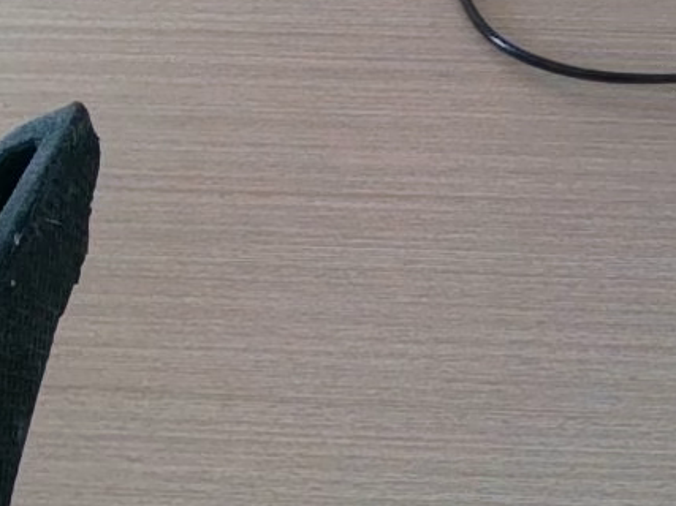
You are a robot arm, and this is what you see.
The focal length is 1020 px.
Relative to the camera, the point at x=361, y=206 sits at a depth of 319 mm.
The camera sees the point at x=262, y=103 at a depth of 342 mm.
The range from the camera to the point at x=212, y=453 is 281 mm.
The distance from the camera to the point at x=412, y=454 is 277 mm.
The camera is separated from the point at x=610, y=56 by 344 mm.
